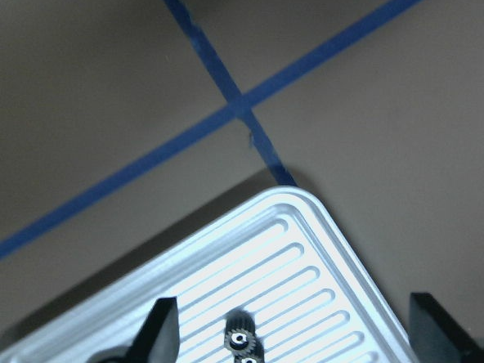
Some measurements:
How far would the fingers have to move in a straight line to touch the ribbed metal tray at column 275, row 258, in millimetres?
91 millimetres in a straight line.
